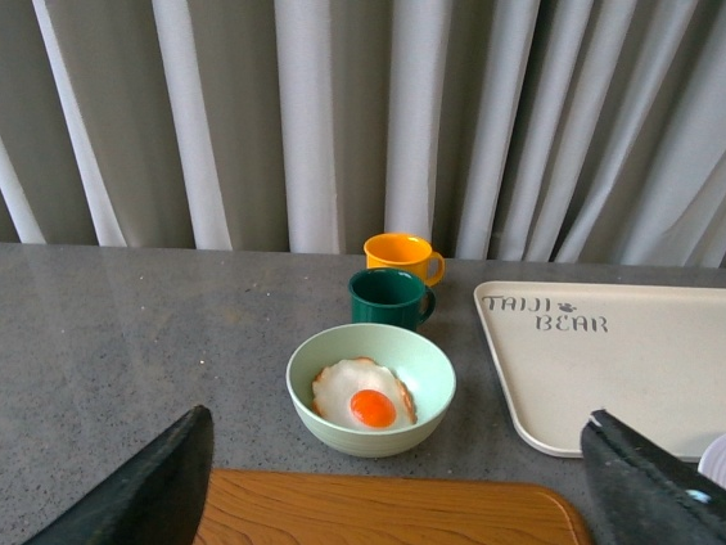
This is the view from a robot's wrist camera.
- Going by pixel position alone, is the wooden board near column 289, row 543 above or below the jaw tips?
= Below.
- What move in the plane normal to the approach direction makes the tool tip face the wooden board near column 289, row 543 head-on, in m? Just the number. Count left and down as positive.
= (0.044, 0.210)
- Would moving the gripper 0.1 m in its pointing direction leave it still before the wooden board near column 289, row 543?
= Yes.
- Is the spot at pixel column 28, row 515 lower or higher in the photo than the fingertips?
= Lower.
